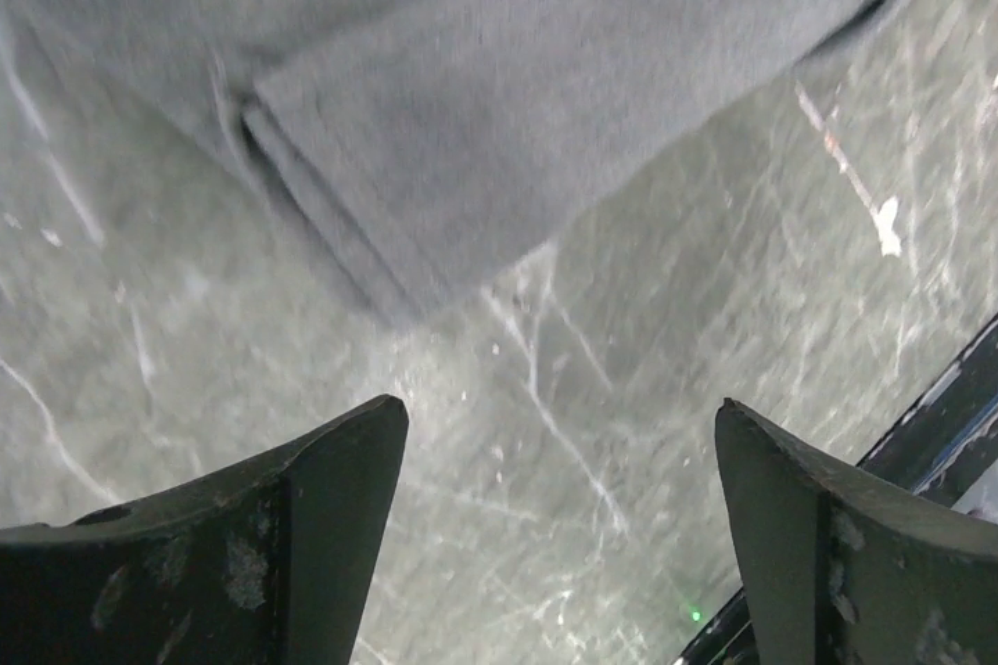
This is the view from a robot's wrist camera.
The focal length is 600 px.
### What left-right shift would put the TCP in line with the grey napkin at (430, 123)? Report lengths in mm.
The lateral shift required before the jaws line up with the grey napkin at (430, 123) is 38 mm to the left.

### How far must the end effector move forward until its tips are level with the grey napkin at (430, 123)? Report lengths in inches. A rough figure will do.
Ignoring sideways offset, the grey napkin at (430, 123) is ahead of the fingertips along the approach axis by 3 in.

